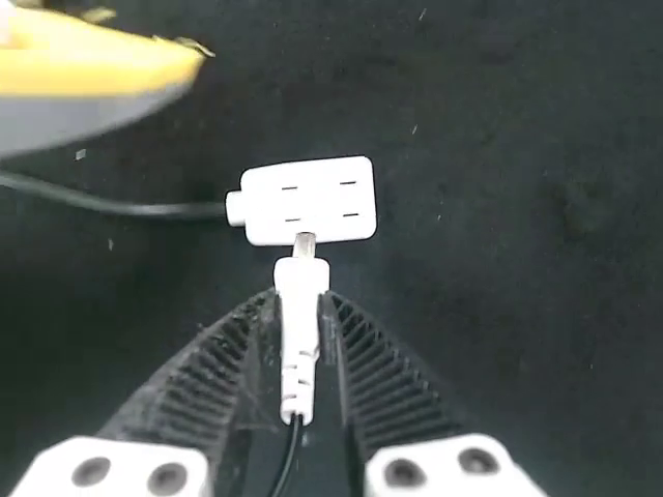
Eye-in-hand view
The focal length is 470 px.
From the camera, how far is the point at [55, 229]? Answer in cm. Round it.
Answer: 19 centimeters.
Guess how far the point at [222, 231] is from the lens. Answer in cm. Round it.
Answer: 19 centimeters.
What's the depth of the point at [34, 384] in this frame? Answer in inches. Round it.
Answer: 8 inches.
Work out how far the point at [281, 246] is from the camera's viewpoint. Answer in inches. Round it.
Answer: 8 inches.
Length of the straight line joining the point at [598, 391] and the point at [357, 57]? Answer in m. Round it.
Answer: 0.18 meters.
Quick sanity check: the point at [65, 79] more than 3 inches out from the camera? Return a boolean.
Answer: True
